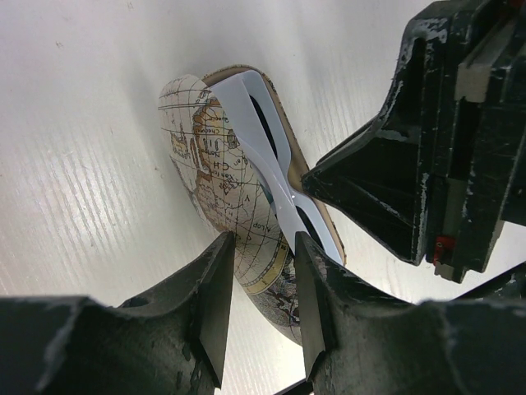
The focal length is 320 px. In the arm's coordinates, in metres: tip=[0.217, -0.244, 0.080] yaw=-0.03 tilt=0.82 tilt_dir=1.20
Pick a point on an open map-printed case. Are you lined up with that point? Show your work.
Open map-printed case: pixel (209, 164)
Where the gripper would land, going straight down: (263, 238)
Gap right in the image ≈ -0.025 m
Gap up in the image ≈ 0.034 m
Image right, in the arm's axes = (cos(yaw), sin(yaw)) = (cos(-0.03), sin(-0.03)) = (1.000, -0.030)
Image up, in the arm's axes = (-sin(yaw), cos(yaw)) = (0.030, 1.000)
Move = gap right × image right + gap up × image up = -0.025 × (1.000, -0.030) + 0.034 × (0.030, 1.000) = (-0.024, 0.035) m
Target = tip + move = (0.217, -0.244) + (-0.024, 0.035) = (0.193, -0.209) m
Distance to move = √((-0.024)² + 0.035²) = 0.042 m
Lined up (within 0.02 m)? 0.042 ≥ 0.02, so no
